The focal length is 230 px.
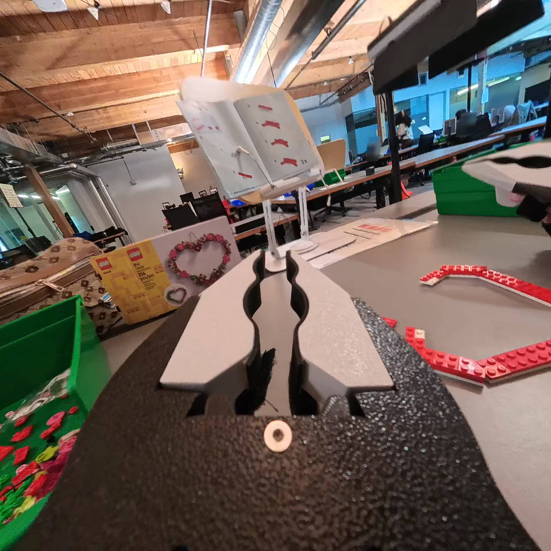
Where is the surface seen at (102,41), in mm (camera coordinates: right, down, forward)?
(-2394, -3235, 3195)

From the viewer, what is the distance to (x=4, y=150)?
3890 mm

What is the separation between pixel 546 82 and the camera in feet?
14.515

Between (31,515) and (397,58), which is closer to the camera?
(31,515)

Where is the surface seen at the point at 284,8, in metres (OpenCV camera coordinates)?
(0.120, -3.438, 2.976)

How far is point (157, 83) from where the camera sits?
14.674ft

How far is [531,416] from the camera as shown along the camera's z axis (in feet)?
0.489

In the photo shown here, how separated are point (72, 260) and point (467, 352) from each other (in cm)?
61.3

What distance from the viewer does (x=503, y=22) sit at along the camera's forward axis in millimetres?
508

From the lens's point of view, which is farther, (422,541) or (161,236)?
(161,236)

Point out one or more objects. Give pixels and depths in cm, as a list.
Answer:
- open instruction booklet (253, 149): 45.4 cm
- patterned bag (44, 277): 39.3 cm

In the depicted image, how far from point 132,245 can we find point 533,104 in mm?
7160

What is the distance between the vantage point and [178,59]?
13.998 ft

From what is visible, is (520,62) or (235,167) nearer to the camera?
(235,167)

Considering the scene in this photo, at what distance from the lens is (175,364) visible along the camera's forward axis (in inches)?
2.69

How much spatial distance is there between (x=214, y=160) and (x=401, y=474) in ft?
1.423

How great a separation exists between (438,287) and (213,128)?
1.419ft

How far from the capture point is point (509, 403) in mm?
159
